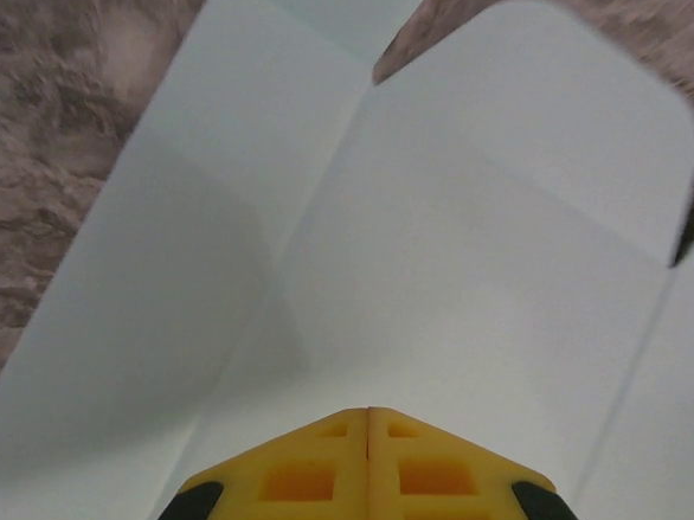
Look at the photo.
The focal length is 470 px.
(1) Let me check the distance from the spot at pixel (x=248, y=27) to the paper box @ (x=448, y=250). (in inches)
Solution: About 2.8 inches apart.
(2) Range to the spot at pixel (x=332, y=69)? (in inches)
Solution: Maybe 4.4 inches.
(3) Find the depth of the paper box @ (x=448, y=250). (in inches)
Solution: It's 4.7 inches away.
